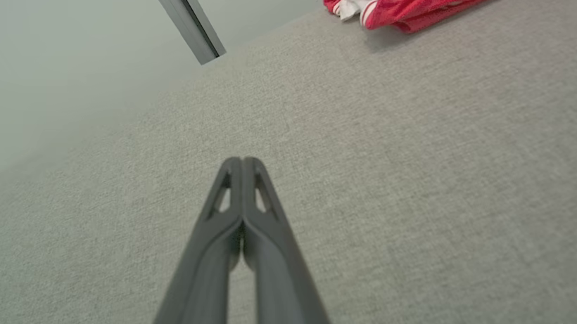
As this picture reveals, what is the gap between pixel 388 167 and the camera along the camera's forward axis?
206 mm

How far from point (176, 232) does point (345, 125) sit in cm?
13.4

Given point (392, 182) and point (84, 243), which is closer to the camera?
point (392, 182)

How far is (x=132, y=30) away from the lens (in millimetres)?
658

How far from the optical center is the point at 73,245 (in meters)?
0.26

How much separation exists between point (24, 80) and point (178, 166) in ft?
2.17

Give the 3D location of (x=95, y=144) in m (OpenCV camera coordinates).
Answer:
(-0.222, -0.020, 0.374)

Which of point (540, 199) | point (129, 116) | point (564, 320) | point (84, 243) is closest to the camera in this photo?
point (564, 320)

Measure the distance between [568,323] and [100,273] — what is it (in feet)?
0.81

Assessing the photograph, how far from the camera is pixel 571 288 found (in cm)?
14.4

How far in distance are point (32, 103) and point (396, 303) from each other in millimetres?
869

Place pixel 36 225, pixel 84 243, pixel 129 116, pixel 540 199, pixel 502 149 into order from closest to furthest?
pixel 540 199
pixel 502 149
pixel 84 243
pixel 36 225
pixel 129 116

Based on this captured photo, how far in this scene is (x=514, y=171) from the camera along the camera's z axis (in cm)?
18.1

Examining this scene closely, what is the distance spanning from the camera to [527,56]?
0.748ft

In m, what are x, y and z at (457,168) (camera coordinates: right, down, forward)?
(0.088, 0.003, 0.193)

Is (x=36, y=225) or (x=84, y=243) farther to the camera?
(x=36, y=225)

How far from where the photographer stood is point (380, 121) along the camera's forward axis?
0.23 metres

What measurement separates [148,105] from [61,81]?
45.7cm

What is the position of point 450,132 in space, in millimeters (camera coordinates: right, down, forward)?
(91, -17, 208)

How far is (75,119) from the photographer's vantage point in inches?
30.07

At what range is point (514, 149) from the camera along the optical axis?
190 mm

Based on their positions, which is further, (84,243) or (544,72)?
(84,243)

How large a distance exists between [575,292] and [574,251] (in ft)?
0.06
